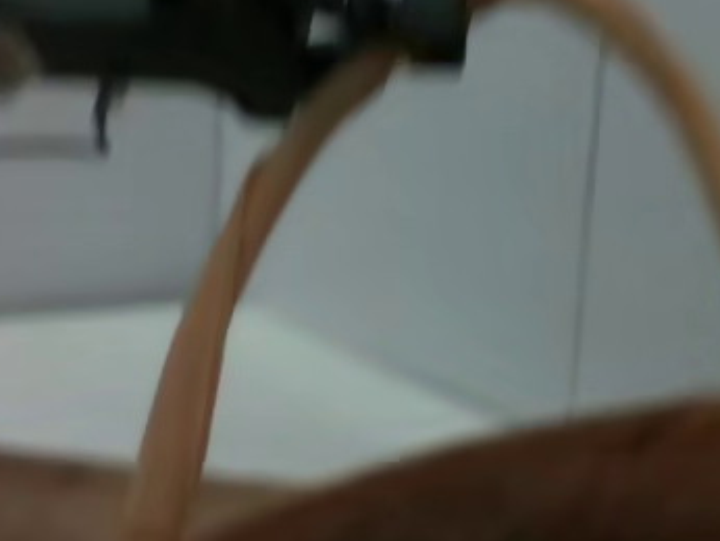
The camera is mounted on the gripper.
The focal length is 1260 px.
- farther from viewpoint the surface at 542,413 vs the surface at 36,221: The surface at 36,221
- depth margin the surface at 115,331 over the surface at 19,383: 10.6 cm
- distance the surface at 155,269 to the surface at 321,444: 28.9 cm
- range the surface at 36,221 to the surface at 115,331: 9.3 cm
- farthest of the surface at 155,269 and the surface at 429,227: The surface at 155,269
